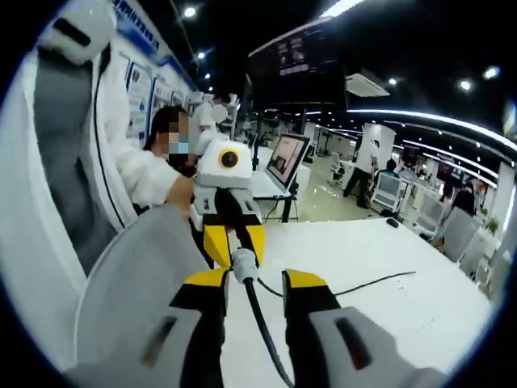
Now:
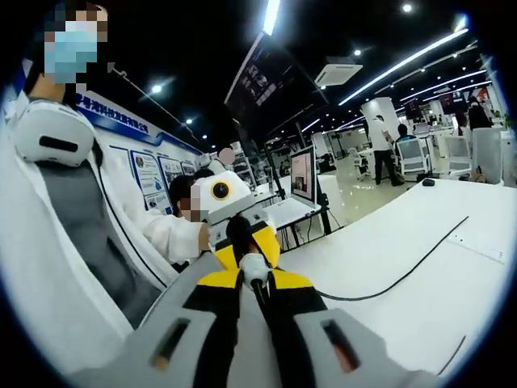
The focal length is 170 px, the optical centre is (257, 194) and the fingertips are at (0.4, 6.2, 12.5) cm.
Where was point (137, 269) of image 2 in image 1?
[99, 201]
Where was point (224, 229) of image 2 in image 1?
[213, 199]
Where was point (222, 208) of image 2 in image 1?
[219, 175]
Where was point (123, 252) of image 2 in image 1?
[90, 176]
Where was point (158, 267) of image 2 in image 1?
[120, 204]
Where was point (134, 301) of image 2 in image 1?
[90, 239]
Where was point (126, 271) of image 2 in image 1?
[87, 199]
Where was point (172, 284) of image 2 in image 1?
[131, 226]
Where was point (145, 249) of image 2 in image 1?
[113, 180]
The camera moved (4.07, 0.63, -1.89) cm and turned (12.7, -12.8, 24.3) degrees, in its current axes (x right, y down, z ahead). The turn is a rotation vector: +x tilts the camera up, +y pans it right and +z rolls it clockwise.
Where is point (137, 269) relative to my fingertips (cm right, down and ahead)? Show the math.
In image 1: (99, 201)
Lens distortion: too large to triangulate
Depth ≈ 22.2 cm
Right of the camera ≈ -21.0 cm
Down from the camera ≈ 13.1 cm
Offset = (right, down, depth) - fingertips = (-21.0, 13.1, 22.2) - (0.4, 6.2, 12.5) = (-21.4, 6.9, 9.7) cm
Is that point where the fingertips would close? no
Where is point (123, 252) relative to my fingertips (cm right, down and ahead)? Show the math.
In image 1: (90, 176)
Lens distortion: too large to triangulate
Depth ≈ 21.3 cm
Right of the camera ≈ -23.0 cm
Down from the camera ≈ 10.0 cm
Offset = (right, down, depth) - fingertips = (-23.0, 10.0, 21.3) - (0.4, 6.2, 12.5) = (-23.4, 3.8, 8.8) cm
Is that point where the fingertips would close? no
